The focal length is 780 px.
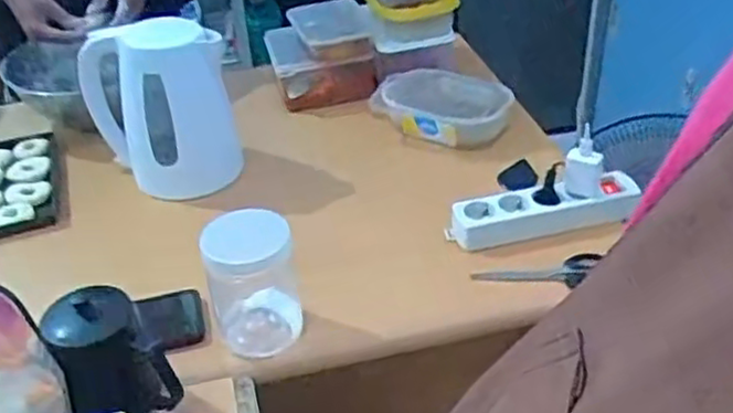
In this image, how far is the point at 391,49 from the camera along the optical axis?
121.9 cm

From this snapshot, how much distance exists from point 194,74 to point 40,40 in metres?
0.391

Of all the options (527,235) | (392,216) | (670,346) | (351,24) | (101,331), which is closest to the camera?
(670,346)

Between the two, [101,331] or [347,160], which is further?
[347,160]

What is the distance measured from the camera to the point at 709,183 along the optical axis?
0.225 m

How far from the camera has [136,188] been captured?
3.583 ft

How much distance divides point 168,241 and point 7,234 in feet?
0.690

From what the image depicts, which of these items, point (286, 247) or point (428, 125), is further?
point (428, 125)

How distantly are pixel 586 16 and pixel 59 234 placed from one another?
1.782m

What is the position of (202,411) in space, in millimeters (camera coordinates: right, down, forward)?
(-154, 193, 732)

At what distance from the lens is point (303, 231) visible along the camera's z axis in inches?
38.59

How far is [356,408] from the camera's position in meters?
0.862

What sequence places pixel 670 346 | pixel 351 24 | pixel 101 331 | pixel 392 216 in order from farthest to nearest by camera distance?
1. pixel 351 24
2. pixel 392 216
3. pixel 101 331
4. pixel 670 346

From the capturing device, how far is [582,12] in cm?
230.0

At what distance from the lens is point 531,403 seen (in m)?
0.239

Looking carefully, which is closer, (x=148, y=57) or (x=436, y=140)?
(x=148, y=57)

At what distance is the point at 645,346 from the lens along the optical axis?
0.707 feet

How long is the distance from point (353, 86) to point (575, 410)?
3.449 feet

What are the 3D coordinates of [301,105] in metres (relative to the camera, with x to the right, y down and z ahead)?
(-0.103, -0.161, 1.237)

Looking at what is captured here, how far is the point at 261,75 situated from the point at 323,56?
190 mm

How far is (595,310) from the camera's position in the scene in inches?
9.29

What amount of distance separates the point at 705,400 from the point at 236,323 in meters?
0.704

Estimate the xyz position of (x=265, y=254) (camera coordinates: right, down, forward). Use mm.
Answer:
(-98, 46, 752)
